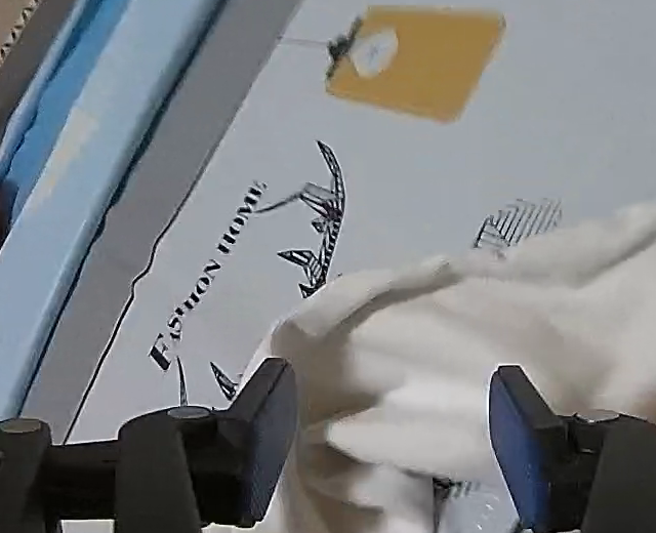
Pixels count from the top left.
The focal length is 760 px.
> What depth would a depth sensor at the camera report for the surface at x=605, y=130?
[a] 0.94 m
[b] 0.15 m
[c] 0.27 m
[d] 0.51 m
c
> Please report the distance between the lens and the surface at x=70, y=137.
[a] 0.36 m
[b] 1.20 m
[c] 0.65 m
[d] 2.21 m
c
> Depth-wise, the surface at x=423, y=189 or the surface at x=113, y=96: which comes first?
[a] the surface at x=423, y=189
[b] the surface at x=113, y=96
a
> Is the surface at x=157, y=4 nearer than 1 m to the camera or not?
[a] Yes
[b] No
a
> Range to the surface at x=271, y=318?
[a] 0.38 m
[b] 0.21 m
a
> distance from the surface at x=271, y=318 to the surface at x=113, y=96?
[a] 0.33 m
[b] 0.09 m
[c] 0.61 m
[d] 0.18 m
a
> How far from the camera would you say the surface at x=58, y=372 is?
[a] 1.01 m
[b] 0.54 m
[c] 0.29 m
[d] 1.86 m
b
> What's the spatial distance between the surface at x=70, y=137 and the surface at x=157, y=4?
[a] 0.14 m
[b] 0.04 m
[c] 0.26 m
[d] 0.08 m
a
